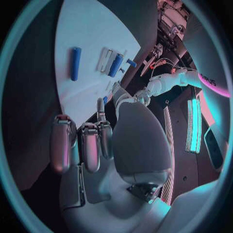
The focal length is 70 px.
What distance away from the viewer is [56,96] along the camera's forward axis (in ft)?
0.327

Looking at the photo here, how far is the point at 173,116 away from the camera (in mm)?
1999

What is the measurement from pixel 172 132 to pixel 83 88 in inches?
107.66

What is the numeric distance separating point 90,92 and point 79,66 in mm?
110

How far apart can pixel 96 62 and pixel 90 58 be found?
1.07 inches

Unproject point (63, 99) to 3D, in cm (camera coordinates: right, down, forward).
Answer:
(-11.8, -3.1, 11.9)

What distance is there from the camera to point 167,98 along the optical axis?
8.263 feet

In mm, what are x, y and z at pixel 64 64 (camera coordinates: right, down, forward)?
(-82, -69, 76)

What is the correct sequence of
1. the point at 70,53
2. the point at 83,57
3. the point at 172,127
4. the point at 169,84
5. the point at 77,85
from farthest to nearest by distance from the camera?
the point at 172,127, the point at 169,84, the point at 77,85, the point at 83,57, the point at 70,53

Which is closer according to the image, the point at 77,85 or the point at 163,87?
the point at 77,85

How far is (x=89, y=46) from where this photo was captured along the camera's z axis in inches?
3.50

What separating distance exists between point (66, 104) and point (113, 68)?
6.06 inches

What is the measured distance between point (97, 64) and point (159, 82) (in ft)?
1.279

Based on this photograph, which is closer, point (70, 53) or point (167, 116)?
point (70, 53)

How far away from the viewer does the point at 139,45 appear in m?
0.235

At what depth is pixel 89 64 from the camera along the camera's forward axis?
0.123 metres

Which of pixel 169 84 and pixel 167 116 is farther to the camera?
pixel 167 116

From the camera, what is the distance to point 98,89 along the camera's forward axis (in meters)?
0.247

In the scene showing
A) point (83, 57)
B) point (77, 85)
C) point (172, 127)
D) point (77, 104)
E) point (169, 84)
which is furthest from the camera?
point (172, 127)

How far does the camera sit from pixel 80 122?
0.966 ft

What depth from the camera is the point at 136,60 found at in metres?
0.374

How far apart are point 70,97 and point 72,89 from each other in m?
0.021

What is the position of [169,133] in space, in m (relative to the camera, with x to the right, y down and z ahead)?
(2.031, 0.509, 1.898)
